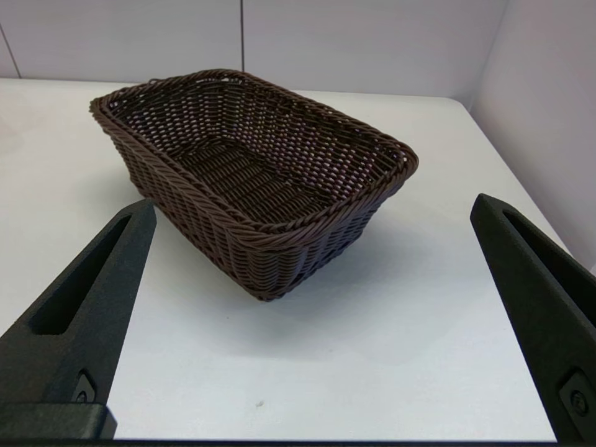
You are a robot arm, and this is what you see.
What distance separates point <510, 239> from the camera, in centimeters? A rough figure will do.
10 cm.
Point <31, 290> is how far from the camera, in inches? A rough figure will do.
12 in.
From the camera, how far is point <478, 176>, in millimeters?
494 mm.
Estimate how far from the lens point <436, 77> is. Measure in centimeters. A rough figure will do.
66 cm.
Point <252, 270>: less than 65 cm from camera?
Yes.
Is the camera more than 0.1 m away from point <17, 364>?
No.
